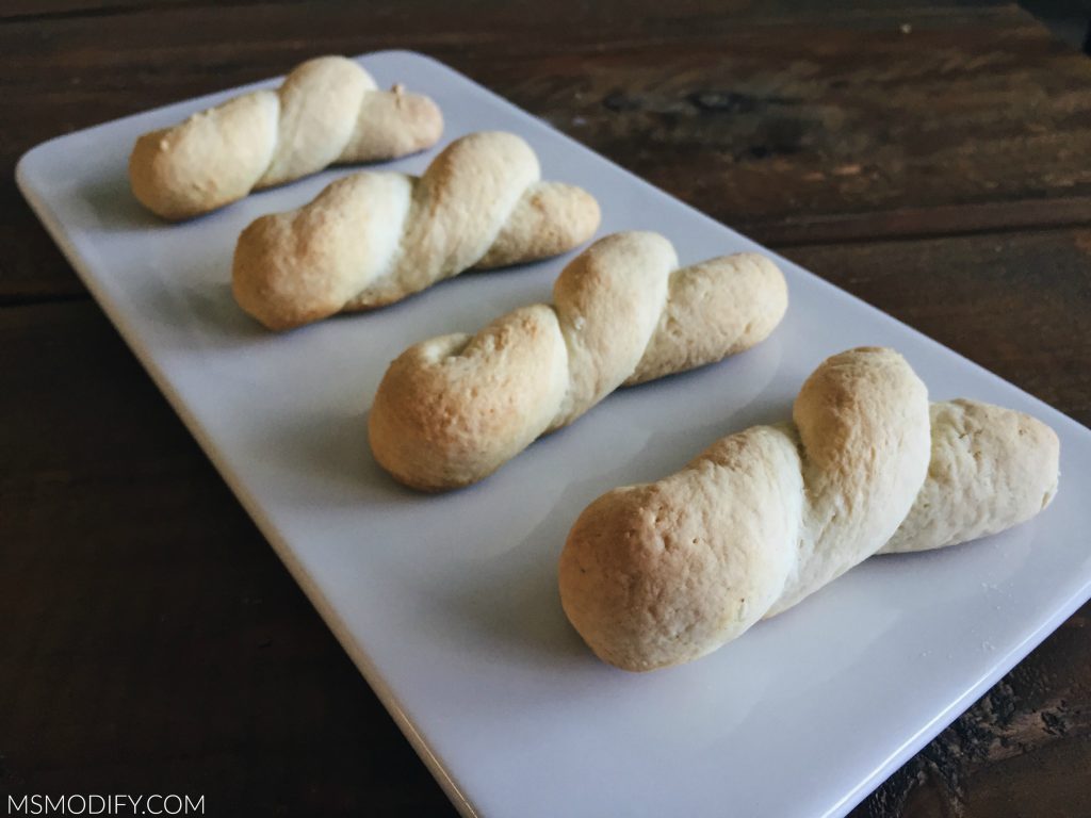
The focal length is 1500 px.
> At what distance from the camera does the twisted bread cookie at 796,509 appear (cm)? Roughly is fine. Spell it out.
Twenty-two centimetres
